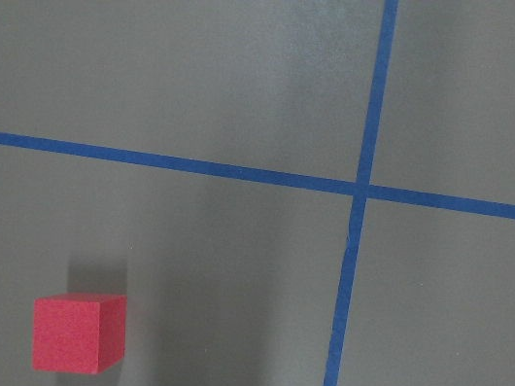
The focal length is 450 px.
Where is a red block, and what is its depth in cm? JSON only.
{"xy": [79, 328], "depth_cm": 30.8}
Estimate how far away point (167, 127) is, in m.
0.361
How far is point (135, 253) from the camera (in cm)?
36.2
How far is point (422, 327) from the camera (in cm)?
33.4
